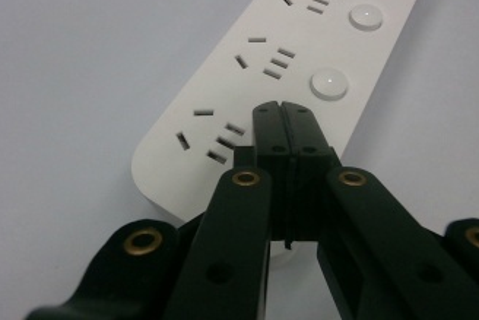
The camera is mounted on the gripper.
The round button at pixel x=329, y=81 and the power strip at pixel x=301, y=53 are two centimetres apart.
From the lens, the power strip is about fourteen centimetres away.
The round button at pixel x=329, y=81 has a depth from the camera of thirteen centimetres.
